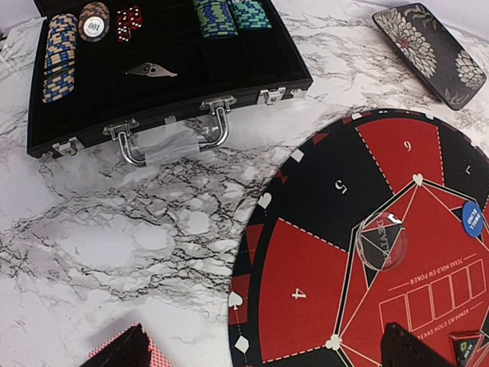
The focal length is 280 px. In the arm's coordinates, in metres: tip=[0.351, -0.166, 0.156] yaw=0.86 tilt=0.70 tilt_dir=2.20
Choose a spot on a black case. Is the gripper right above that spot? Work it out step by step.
Black case: at (251, 68)
Going straight down, the gripper lands at: (234, 300)
Gap right in the image ≈ 0.015 m
Gap up in the image ≈ 0.227 m
Image right, in the arm's axes = (cos(yaw), sin(yaw)) = (cos(0.86), sin(0.86)) = (0.652, 0.758)
Image up, in the arm's axes = (-sin(yaw), cos(yaw)) = (-0.758, 0.652)
Move = gap right * image right + gap up * image up = 0.015 * (0.652, 0.758) + 0.227 * (-0.758, 0.652) = (-0.162, 0.159) m
New position = tip + move = (0.351, -0.166) + (-0.162, 0.159) = (0.189, -0.007) m
Distance to move = sqrt((-0.162)^2 + 0.159^2) = 0.227 m
Lined up (within 0.02 m)? 0.227 >= 0.02, so no
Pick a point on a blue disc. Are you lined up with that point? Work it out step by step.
Blue disc: at (472, 214)
Going straight down, the gripper lands at: (234, 300)
Gap right in the image ≈ 0.314 m
Gap up in the image ≈ 0.078 m
Image right, in the arm's axes = (cos(yaw), sin(yaw)) = (cos(0.86), sin(0.86)) = (0.652, 0.758)
Image up, in the arm's axes = (-sin(yaw), cos(yaw)) = (-0.758, 0.652)
Move = gap right * image right + gap up * image up = 0.314 * (0.652, 0.758) + 0.078 * (-0.758, 0.652) = (0.146, 0.289) m
New position = tip + move = (0.351, -0.166) + (0.146, 0.289) = (0.497, 0.123) m
Distance to move = sqrt(0.146^2 + 0.289^2) = 0.324 m
Lined up (within 0.02 m)? 0.324 >= 0.02, so no
